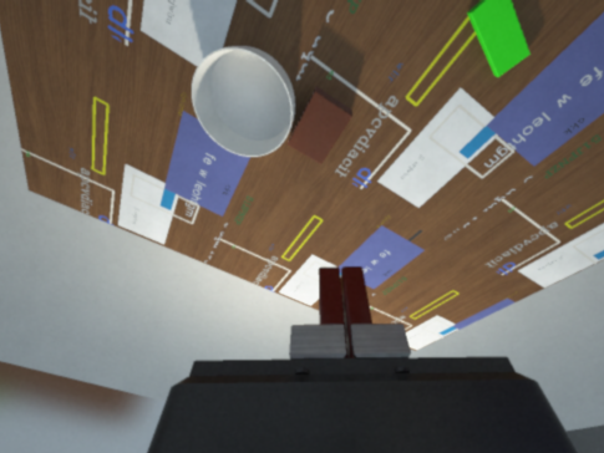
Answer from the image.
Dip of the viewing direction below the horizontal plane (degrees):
50
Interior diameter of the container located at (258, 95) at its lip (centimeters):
9.3
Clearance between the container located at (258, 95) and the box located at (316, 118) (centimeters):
0.5
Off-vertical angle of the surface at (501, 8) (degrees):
90
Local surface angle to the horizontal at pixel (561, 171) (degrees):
0
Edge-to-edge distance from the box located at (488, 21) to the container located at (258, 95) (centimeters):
16.1
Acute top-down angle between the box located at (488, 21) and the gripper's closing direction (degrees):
48
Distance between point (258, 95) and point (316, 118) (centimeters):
6.6
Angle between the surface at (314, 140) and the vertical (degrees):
90
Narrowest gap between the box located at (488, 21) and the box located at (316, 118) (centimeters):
12.0
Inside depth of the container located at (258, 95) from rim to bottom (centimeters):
3.5
